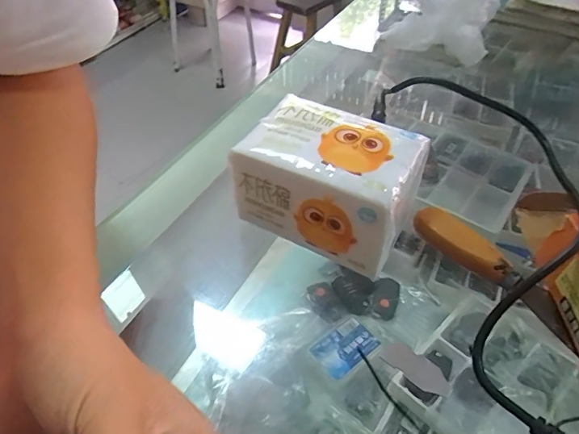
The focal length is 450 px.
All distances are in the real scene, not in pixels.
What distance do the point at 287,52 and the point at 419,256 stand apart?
1563 millimetres

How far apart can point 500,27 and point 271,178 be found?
57.7 centimetres

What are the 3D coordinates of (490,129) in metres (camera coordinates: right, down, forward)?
(0.324, -0.141, 0.725)

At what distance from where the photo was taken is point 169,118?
7.520 ft

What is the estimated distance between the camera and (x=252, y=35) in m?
2.17

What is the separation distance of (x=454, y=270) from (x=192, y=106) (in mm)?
1854

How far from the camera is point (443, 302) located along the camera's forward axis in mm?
643

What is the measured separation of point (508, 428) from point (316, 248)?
0.32 m

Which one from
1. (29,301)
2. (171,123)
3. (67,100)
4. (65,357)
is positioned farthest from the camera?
(171,123)

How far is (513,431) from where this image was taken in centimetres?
45.9

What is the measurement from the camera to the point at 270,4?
2123mm

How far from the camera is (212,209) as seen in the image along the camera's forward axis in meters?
0.76

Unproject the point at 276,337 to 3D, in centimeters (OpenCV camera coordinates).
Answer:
(-1.7, 16.2, 60.4)

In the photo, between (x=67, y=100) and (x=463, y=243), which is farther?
(x=463, y=243)

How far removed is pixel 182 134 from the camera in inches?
90.66

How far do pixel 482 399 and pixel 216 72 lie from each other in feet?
6.37

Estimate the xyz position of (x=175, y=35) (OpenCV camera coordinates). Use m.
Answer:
(-0.534, -0.854, 2.110)

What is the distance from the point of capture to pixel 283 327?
0.61 meters

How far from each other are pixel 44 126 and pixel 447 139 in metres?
0.60

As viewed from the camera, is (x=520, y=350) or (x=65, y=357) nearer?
(x=65, y=357)

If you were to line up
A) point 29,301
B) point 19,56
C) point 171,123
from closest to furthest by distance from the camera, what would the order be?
point 29,301 < point 19,56 < point 171,123

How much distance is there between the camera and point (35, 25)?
8.71 inches
